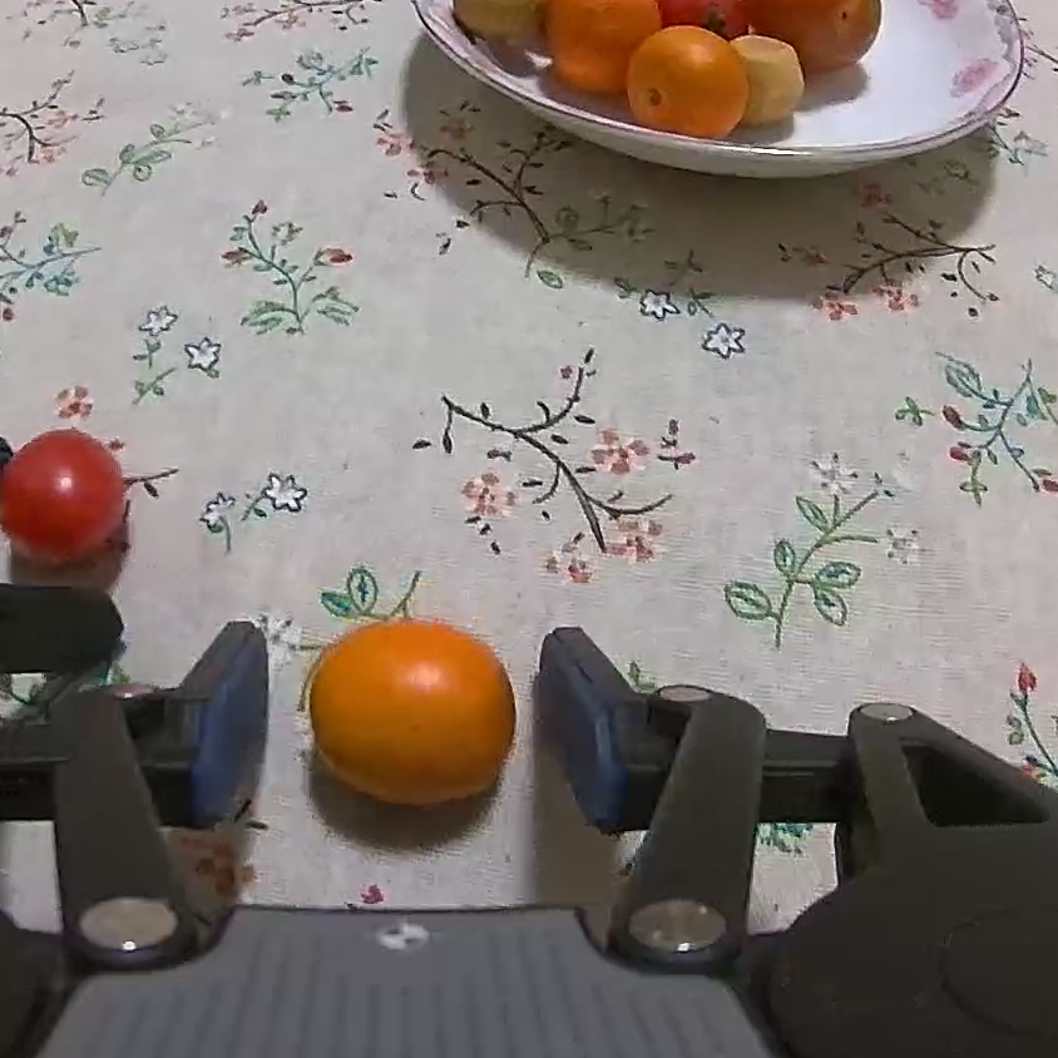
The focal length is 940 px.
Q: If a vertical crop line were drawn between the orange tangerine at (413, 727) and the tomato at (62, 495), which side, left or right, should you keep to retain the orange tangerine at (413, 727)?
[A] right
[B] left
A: A
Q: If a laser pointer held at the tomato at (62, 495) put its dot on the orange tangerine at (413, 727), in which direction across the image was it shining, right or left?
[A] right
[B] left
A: A
